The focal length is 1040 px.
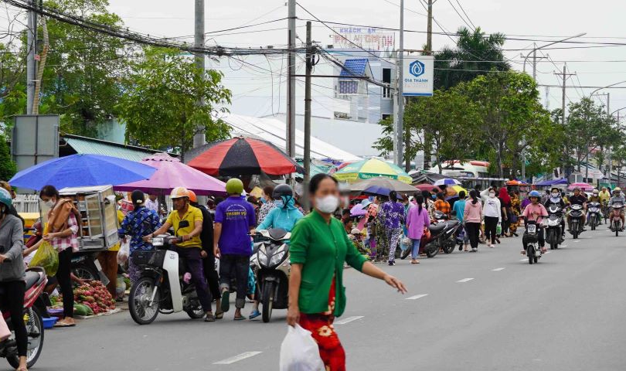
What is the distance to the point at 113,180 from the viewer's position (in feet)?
55.5

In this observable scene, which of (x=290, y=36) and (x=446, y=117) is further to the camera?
(x=446, y=117)

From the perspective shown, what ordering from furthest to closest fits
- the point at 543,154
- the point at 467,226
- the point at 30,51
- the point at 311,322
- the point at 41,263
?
1. the point at 543,154
2. the point at 467,226
3. the point at 30,51
4. the point at 41,263
5. the point at 311,322

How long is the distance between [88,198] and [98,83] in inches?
1638

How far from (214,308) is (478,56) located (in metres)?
53.3

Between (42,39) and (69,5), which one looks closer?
(42,39)

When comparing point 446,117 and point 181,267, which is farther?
point 446,117

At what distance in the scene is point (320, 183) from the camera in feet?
23.2

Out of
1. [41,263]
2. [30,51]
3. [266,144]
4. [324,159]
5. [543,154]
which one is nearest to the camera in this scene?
[41,263]

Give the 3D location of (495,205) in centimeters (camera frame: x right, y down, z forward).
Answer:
(543, 59, 3114)

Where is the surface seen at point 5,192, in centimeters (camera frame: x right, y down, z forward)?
(-278, 7, 944)

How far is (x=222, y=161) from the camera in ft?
79.2

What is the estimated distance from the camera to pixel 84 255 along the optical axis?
15923 mm

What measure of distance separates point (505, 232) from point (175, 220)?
27.2 m

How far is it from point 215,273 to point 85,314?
2.16 meters

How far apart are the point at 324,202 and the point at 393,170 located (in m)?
25.5

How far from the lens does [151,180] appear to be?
1848cm

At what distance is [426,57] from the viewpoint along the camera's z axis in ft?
165

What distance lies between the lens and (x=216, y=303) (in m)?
14.0

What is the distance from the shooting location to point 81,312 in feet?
48.2

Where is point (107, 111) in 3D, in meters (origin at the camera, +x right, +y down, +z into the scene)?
(-11.05, -3.96, 56.05)

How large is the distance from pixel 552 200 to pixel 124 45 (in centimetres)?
3397

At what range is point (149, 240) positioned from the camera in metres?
14.0
